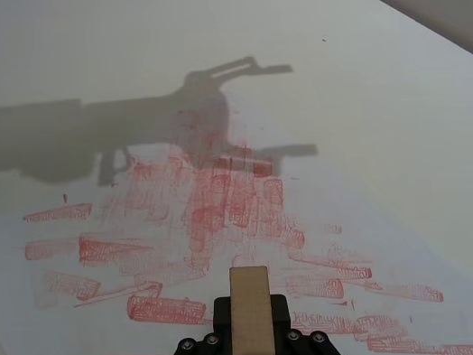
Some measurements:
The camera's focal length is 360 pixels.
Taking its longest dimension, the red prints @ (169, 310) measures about 4.2 cm.
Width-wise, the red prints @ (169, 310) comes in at 1.3 cm.
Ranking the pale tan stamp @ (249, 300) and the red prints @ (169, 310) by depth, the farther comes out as the red prints.
